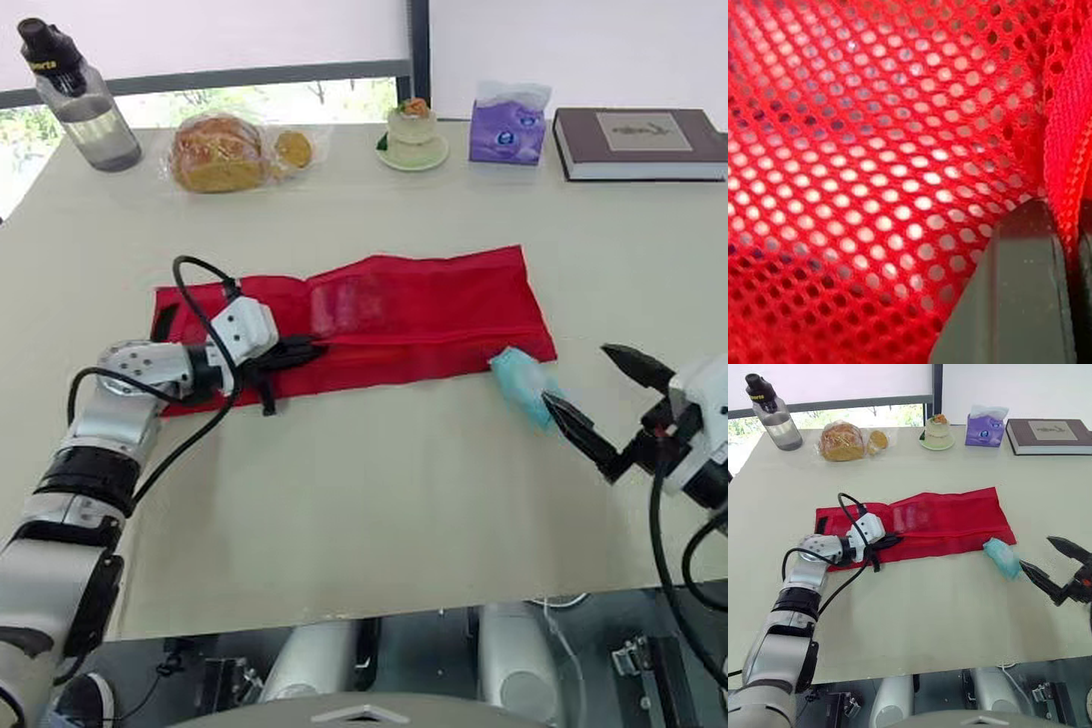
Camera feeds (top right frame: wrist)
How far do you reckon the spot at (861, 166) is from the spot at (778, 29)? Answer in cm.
3.7 cm.
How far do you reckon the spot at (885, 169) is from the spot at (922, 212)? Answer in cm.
1.0 cm.
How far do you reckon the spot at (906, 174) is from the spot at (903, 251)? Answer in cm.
1.3 cm.
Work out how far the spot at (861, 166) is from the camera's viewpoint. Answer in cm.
10.4 cm.
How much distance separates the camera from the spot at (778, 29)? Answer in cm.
12.2 cm.
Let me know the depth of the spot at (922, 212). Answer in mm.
99 mm.
